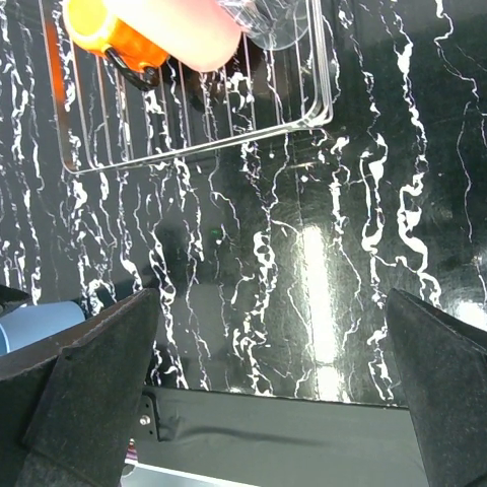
From the viewpoint of someone standing in front of the camera but facing away from the lens, on which side, right or left, does the pink tumbler seen at (196,30) sit relative to the mug seen at (96,30)?
(A) left
(B) right
Answer: B
If the mug seen at (96,30) were knocked directly away from the pink tumbler seen at (196,30), would it slide toward the right or left edge of the picture?
(A) left
(B) right
Answer: A
